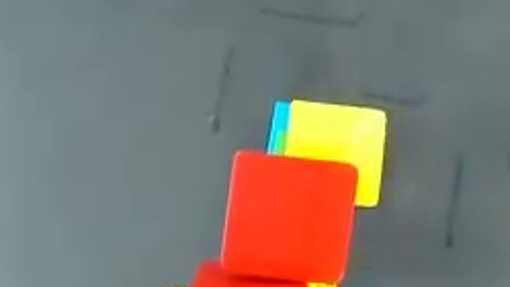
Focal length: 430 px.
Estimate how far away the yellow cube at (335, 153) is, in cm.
13.5
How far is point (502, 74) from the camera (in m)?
0.211
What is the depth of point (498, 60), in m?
0.211
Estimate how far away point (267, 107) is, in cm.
22.2
